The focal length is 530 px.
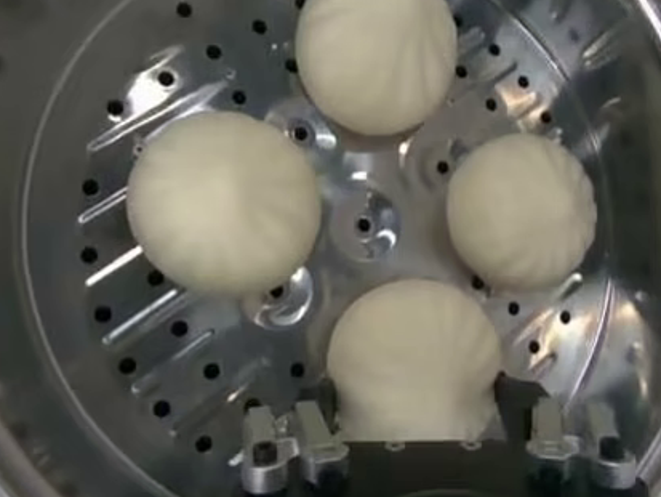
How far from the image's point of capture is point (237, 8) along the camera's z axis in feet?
0.84

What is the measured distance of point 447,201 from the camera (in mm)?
254

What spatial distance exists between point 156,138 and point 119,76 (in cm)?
4.9

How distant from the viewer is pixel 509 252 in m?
0.23

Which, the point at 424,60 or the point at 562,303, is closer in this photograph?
the point at 424,60

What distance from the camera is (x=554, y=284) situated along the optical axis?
9.61 inches

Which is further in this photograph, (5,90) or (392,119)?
(392,119)

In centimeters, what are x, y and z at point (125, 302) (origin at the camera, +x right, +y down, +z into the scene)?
(-8.5, 2.3, 23.1)

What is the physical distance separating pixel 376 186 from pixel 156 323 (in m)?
0.12

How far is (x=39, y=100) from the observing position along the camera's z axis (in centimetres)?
22.5

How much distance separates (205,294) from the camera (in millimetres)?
237

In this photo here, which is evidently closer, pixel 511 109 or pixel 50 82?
pixel 50 82

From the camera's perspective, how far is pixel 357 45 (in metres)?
0.23

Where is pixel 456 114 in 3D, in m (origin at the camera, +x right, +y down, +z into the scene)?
(0.065, -0.068, 0.267)

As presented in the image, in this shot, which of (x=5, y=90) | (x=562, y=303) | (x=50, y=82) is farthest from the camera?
(x=562, y=303)

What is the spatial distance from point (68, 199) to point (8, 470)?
0.375 feet

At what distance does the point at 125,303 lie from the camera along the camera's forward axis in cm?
23.1

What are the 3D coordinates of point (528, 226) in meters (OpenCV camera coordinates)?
(0.089, -0.010, 0.227)

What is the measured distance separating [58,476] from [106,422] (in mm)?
49

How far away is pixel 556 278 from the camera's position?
238 millimetres

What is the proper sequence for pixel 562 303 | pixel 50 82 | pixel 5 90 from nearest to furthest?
1. pixel 5 90
2. pixel 50 82
3. pixel 562 303

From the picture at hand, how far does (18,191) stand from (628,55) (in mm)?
269
